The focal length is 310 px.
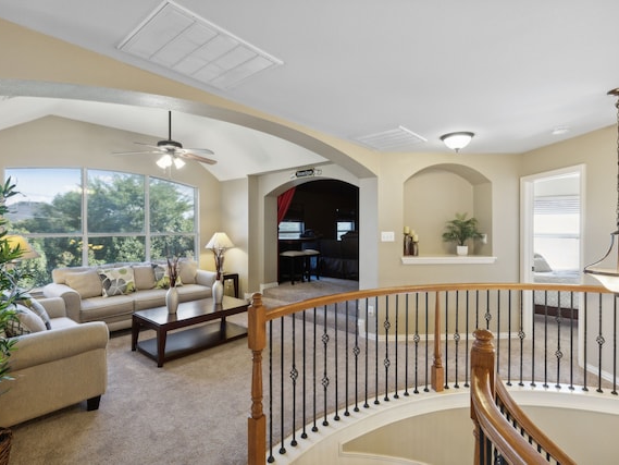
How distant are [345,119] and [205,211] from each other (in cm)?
424

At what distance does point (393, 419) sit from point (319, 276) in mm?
4894

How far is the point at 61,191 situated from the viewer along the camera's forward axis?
4733 mm

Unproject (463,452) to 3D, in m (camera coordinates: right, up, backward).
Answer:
(1.36, -1.92, -2.71)

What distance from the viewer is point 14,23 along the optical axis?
152 cm

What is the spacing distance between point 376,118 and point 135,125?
4142 millimetres

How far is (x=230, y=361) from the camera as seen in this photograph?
10.9 feet

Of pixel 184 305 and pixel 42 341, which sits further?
pixel 184 305

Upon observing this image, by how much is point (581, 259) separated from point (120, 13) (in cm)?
432

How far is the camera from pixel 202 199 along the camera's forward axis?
20.3 feet

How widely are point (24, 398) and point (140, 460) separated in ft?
3.19

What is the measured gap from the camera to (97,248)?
16.6ft

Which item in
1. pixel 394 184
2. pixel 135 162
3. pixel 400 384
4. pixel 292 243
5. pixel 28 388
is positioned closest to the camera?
pixel 28 388

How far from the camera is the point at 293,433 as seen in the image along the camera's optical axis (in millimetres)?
2110

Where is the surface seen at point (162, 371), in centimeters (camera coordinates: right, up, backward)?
(-144, -137, -309)

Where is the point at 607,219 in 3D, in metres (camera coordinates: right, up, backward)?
(2.89, 0.13, -2.97)

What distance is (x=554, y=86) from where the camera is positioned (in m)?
2.12

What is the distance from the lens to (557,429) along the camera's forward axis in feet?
9.09

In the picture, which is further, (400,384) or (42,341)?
(400,384)

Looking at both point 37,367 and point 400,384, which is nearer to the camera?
point 37,367

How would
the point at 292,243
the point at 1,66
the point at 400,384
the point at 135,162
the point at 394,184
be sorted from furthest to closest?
the point at 292,243 → the point at 135,162 → the point at 394,184 → the point at 400,384 → the point at 1,66

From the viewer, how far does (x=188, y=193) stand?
6.09 m

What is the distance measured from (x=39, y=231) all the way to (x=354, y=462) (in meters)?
5.08
